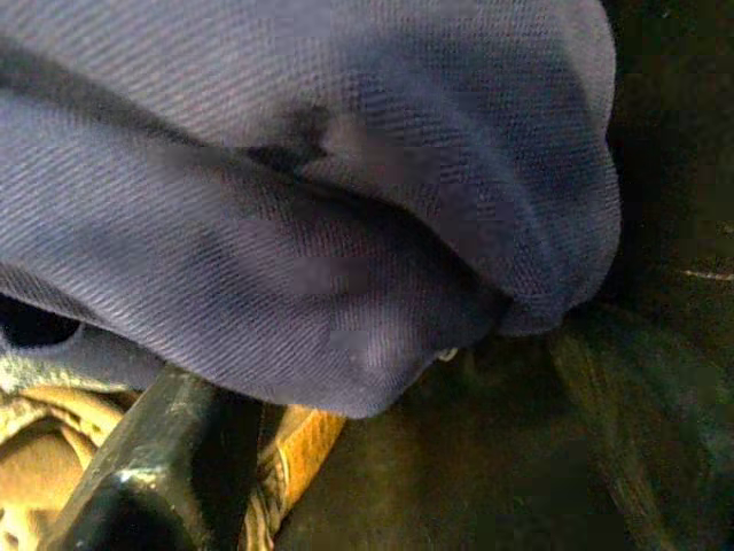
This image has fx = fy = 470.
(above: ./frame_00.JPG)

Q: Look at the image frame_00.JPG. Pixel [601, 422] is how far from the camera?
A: Its depth is about 7.9 centimeters.
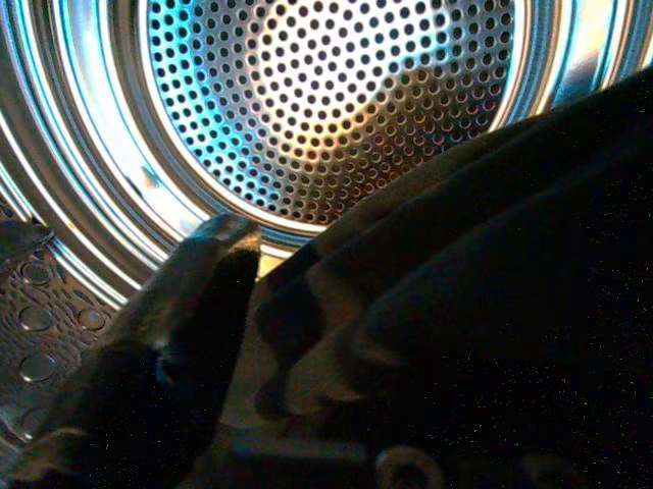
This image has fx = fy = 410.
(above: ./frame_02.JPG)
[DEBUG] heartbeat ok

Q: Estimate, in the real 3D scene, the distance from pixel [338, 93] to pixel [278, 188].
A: Close to 11.0 centimeters.
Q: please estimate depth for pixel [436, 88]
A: I'd say 35.8 centimeters.
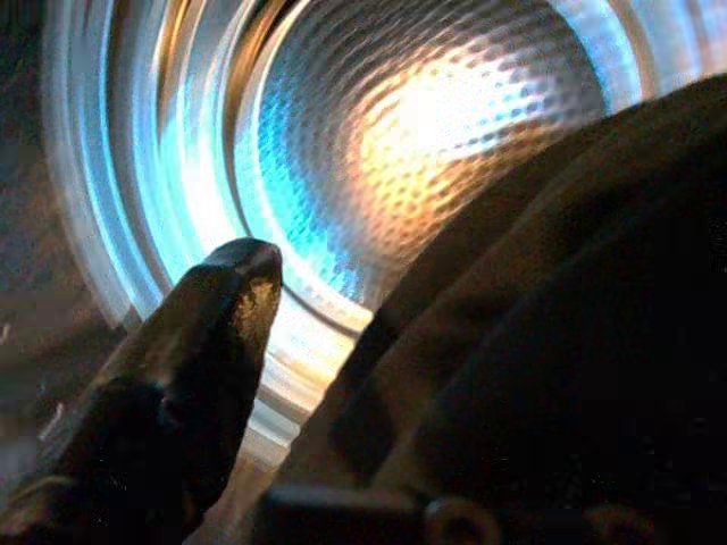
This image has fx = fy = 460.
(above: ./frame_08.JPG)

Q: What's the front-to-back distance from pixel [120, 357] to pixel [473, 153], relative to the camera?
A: By about 33.3 centimeters.
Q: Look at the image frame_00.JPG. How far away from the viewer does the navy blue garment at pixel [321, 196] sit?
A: 6.4 centimeters or so.
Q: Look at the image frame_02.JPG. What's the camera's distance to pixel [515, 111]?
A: Maybe 34.6 centimeters.
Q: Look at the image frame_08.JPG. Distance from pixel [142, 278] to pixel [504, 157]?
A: About 35.2 centimeters.
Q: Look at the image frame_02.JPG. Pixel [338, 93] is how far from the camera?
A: The camera is 37.4 centimeters from pixel [338, 93].
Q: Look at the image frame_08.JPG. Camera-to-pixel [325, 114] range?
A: Pixel [325, 114] sits about 42.7 centimeters away.
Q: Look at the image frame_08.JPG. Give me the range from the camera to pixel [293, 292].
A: I'd estimate 47.5 centimeters.
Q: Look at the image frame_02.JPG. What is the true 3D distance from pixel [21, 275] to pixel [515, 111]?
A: The distance is about 44.0 centimeters.
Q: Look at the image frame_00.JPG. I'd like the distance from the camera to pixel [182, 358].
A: 6.1 centimeters or so.
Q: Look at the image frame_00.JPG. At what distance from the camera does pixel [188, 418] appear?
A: It's roughly 6.2 centimeters from the lens.
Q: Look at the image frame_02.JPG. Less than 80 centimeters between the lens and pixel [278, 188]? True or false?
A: True
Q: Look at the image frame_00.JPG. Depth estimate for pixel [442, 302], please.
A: 7.3 centimeters.
